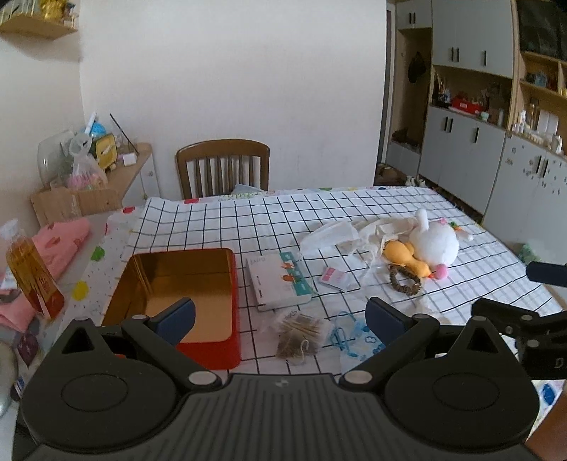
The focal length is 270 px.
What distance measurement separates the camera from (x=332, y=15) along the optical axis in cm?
97.4

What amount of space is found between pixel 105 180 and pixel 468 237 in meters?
1.02

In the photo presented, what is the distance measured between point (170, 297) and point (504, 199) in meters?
2.33

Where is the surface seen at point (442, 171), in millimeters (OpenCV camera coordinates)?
(1592, -643, 2228)

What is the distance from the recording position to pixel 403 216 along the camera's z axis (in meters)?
0.63

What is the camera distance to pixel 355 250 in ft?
1.59

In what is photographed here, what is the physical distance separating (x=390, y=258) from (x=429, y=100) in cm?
254.9

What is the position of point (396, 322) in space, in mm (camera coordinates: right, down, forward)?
(47, 35, 98)

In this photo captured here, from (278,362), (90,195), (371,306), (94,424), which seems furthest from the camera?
(90,195)

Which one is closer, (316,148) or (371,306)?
(371,306)

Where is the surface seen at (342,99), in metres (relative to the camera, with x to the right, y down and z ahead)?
(0.325, -0.725, 1.254)

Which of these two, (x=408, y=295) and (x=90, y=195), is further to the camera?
(x=90, y=195)

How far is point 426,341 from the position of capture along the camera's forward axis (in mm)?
75

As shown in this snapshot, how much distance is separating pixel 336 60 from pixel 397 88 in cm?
204.1

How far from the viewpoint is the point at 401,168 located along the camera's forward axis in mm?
2842

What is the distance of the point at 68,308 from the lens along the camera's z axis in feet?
1.14

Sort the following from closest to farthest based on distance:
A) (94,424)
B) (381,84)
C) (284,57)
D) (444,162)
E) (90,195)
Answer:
(94,424)
(90,195)
(284,57)
(381,84)
(444,162)

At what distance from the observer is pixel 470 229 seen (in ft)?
1.90

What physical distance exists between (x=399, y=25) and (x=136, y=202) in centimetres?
321.0

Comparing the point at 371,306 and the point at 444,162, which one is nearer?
the point at 371,306

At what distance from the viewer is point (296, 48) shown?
104.8cm

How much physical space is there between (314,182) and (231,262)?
1180 mm

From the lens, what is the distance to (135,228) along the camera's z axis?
1.755 feet
